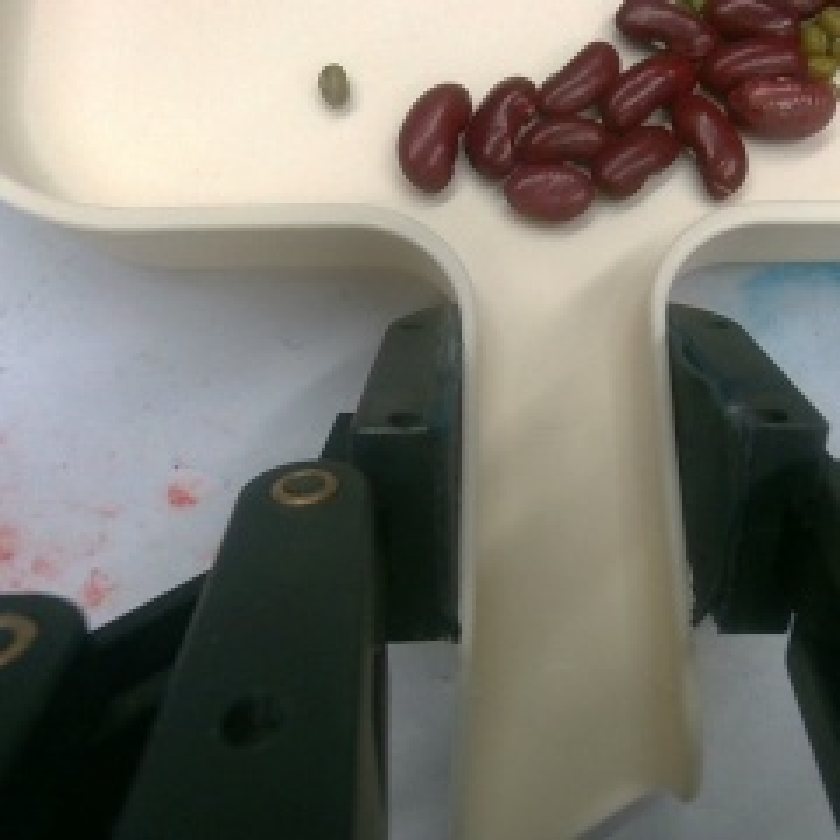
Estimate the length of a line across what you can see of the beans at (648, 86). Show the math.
Physical size ≈ 1.4 cm
Edges: (605, 114), (687, 61)
Size in pixels = √((687 − 605)² + (114 − 61)²) = 98 px
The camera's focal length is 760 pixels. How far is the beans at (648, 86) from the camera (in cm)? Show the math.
Depth = focal length × physical size ÷ size in pixels = 760 × 1.4 ÷ 98 = 10.9 cm
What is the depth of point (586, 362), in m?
0.11
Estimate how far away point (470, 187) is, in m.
0.11
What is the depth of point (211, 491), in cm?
11.5
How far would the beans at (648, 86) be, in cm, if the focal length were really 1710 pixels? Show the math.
Depth = focal length × physical size ÷ size in pixels = 1710 × 1.4 ÷ 98 = 24.4 cm
